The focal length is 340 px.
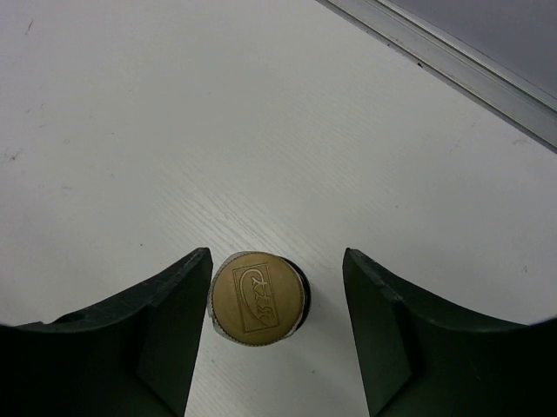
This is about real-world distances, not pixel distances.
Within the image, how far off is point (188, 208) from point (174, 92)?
0.343ft

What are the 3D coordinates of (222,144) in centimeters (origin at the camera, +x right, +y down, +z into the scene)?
(-4.3, -5.1, 27.9)

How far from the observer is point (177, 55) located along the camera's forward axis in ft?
0.994

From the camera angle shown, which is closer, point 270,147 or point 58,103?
point 270,147

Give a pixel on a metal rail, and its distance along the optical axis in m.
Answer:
[452,61], 0.290 m

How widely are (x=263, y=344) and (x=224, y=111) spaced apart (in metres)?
0.223

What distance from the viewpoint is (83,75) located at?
0.999 feet

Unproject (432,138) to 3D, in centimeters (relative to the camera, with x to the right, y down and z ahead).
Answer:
(12.3, -5.4, 26.9)

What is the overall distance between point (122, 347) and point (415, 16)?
342mm

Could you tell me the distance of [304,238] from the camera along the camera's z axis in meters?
0.256

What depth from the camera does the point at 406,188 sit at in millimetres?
260

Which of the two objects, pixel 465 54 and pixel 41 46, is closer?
pixel 465 54

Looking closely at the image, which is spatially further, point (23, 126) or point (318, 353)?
point (23, 126)

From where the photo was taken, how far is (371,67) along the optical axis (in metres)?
0.288

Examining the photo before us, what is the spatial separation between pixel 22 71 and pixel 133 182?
0.527ft

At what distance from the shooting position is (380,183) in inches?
10.34

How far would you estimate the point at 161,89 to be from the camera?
0.296 meters

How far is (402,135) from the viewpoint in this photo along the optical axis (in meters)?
0.271
